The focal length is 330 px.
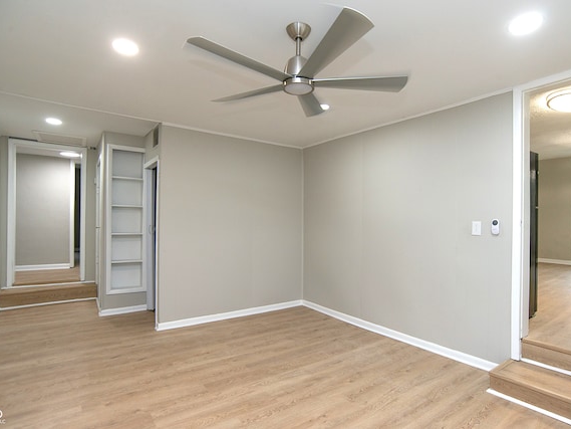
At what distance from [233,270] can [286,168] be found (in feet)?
5.78

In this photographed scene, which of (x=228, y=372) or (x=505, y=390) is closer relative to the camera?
(x=505, y=390)

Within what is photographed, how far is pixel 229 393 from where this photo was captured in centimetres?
264

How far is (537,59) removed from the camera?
231 cm

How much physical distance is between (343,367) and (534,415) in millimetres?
1444

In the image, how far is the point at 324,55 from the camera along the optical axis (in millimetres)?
1671

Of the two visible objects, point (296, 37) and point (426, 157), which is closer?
point (296, 37)

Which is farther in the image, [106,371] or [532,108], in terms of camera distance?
[532,108]

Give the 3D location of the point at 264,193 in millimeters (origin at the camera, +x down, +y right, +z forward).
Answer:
(-314, -310, 4957)

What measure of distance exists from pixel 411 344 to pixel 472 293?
36.0 inches

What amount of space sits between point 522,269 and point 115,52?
359 centimetres

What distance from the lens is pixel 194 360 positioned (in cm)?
324

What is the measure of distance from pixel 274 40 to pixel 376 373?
9.22 ft

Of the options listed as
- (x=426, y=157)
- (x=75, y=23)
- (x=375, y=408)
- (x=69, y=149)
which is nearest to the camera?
(x=75, y=23)

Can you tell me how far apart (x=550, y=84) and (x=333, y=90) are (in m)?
1.73

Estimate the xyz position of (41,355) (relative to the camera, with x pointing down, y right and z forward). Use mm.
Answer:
(1389, -2408, 3356)

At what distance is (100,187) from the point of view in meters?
5.19

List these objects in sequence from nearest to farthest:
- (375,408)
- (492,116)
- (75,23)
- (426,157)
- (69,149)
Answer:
(75,23) < (375,408) < (492,116) < (426,157) < (69,149)

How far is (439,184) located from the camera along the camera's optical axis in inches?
134

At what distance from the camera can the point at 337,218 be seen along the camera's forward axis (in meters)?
4.66

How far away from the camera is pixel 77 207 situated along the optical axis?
31.8 ft

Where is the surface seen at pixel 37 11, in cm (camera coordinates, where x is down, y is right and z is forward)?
(-114, -139, 191)

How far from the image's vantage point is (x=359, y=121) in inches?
153
